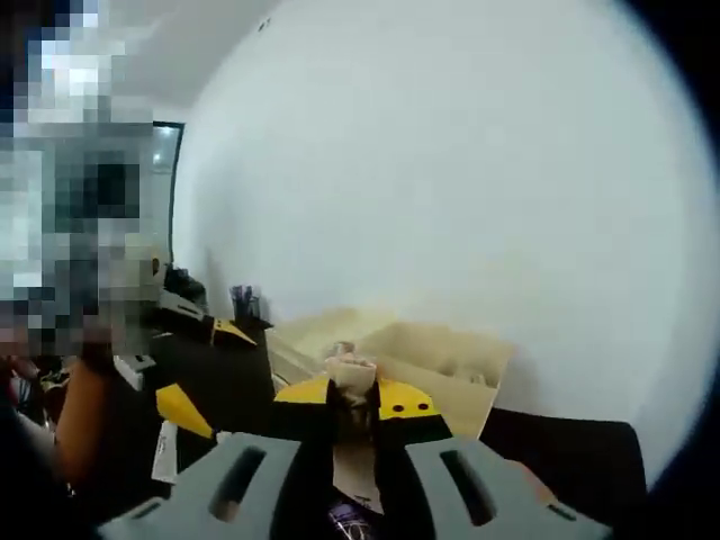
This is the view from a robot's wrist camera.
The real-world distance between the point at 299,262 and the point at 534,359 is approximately 0.580 m.
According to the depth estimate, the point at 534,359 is 0.295 m from the camera.
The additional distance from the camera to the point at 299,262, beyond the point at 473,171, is 0.285 m.
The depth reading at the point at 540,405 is 0.281 m.
